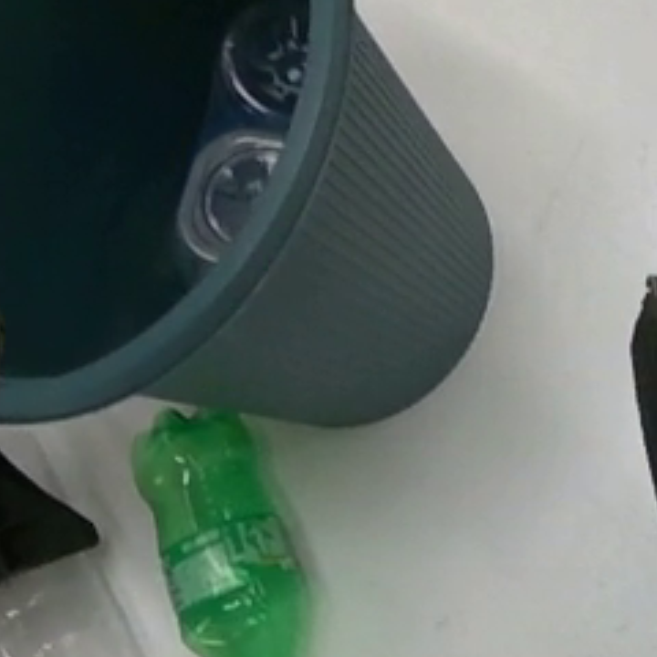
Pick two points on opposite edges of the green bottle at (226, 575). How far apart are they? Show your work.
True span ≈ 5.9 cm
Edges: (169, 593), (292, 556)
Span in the image = √((292 − 169)² + (593 − 556)²) = 128 px
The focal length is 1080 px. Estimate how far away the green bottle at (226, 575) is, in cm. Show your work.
Distance = focal length × true span / span in the image = 1080 × 5.9 / 128 = 49.8 cm
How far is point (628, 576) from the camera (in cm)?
46.9
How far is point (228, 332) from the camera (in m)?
0.338
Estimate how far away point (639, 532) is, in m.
0.473
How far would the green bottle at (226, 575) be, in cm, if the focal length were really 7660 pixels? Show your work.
Distance = focal length × true span / span in the image = 7660 × 5.9 / 128 = 353.1 cm
